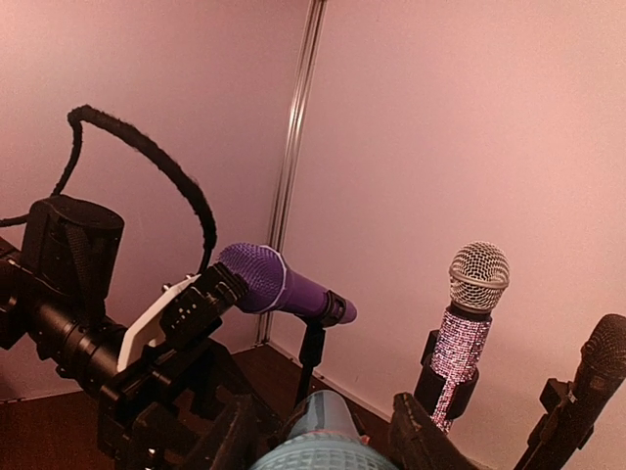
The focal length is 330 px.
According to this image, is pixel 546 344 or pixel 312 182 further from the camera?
pixel 312 182

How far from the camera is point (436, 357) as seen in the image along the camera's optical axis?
0.250m

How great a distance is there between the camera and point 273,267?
0.708 ft

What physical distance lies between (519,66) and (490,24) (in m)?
0.102

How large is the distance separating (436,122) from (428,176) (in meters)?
0.103

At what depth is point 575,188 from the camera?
414mm

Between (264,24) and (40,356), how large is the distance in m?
0.739

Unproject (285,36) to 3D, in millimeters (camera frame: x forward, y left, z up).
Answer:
(697, 78, 467)

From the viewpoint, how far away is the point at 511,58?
18.14 inches

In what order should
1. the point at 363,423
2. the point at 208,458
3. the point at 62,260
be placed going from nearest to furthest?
1. the point at 208,458
2. the point at 62,260
3. the point at 363,423

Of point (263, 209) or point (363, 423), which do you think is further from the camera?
point (263, 209)

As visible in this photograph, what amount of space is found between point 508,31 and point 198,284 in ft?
2.077

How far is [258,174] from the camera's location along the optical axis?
76.9 centimetres

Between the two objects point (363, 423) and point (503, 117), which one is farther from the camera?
point (363, 423)

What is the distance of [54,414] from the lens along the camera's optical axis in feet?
1.291

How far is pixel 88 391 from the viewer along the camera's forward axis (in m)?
0.173

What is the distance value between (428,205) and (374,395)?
0.427 metres

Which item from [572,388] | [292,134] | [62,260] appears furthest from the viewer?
[292,134]

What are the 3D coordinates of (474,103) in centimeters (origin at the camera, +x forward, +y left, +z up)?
(51.7, -28.0, 23.1)

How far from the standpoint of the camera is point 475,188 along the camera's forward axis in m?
0.531

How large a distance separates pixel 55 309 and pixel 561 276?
0.632m

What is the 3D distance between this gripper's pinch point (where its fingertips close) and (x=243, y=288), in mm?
99

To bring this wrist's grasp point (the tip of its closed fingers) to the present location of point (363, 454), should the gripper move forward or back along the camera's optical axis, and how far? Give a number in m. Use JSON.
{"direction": "back", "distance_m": 0.031}

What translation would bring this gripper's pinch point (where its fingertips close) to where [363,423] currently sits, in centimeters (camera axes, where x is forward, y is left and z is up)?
(50.3, -9.1, -33.2)

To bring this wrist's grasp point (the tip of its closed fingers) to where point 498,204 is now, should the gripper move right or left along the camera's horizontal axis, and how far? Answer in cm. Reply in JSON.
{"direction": "right", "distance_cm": 30.4}

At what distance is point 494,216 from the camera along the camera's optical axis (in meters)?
0.510

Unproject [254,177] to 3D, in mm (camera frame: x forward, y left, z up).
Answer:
(762, 148, 129)
